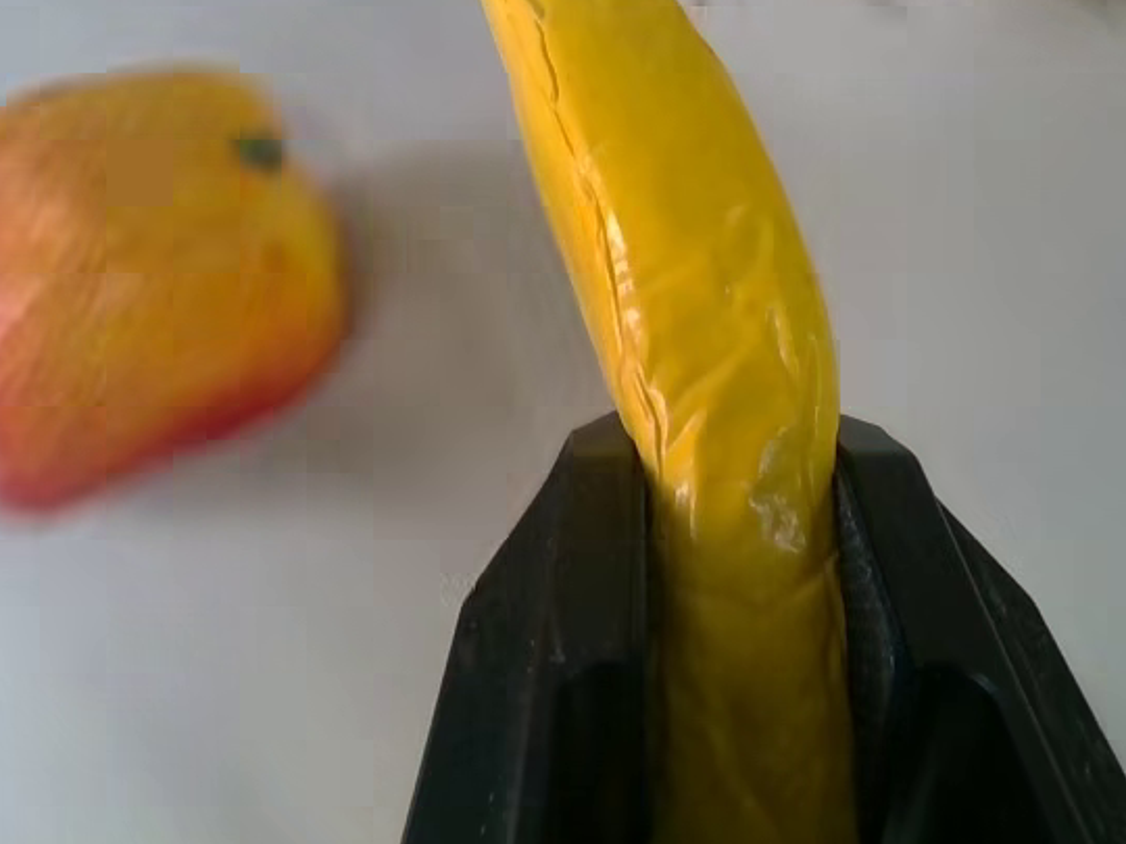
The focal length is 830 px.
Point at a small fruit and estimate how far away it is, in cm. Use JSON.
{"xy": [161, 280], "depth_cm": 11.4}
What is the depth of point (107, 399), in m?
0.114
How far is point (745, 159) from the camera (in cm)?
8.1
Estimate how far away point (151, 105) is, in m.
0.119
